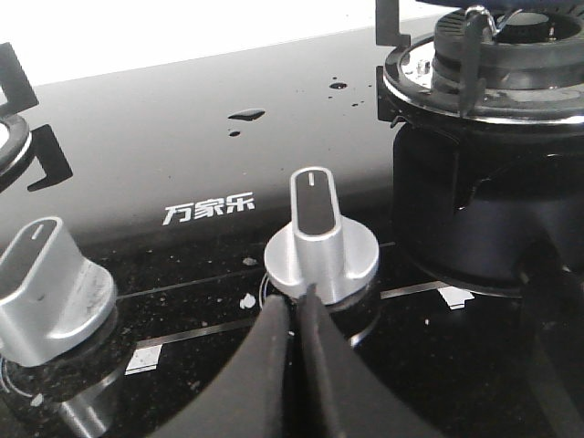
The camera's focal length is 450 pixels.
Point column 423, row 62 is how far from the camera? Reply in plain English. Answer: Close to 336 millimeters.
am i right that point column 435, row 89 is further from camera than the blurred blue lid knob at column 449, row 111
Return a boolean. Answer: This image doesn't seem to have a blurred blue lid knob in it.
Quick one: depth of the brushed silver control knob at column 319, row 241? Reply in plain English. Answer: The brushed silver control knob at column 319, row 241 sits about 136 millimeters away.
